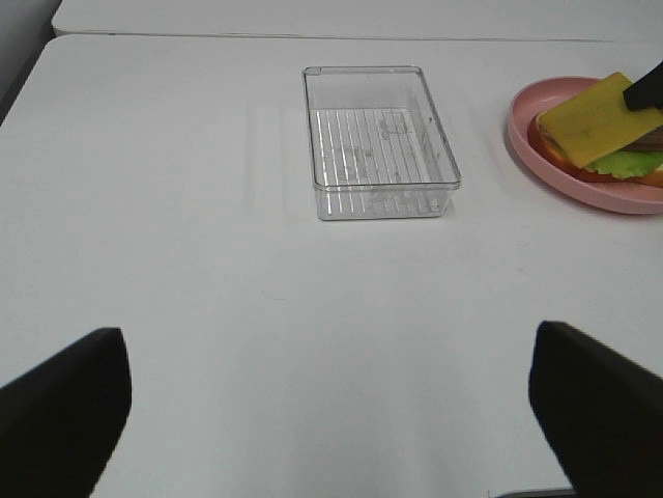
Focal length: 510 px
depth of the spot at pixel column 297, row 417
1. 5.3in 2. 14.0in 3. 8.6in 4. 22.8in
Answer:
2.
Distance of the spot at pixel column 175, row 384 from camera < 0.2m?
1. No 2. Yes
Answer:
1.
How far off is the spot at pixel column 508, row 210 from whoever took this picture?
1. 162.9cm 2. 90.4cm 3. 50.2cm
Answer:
3.
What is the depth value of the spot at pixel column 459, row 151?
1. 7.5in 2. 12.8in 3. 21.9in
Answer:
3.
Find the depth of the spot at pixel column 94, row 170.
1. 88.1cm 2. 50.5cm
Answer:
2.
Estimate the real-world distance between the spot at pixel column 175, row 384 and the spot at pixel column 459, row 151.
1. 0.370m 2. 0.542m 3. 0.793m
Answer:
1.
